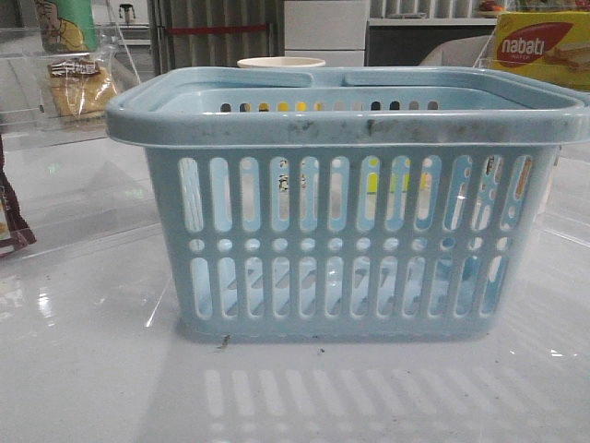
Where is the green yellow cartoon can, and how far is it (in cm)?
(64, 26), 57.1 cm
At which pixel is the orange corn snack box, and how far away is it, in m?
(522, 183), 0.294 m
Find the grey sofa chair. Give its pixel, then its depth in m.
(466, 51), 1.626 m
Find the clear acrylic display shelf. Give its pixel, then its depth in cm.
(557, 58), 58.3 cm
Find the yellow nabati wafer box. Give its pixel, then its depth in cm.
(551, 44), 58.6 cm
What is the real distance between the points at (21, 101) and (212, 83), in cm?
131.9
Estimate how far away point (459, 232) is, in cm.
30.7
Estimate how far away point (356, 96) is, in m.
0.458
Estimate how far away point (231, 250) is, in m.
0.313
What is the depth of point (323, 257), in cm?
31.5
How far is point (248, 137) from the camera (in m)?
0.256
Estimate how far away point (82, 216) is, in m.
0.571
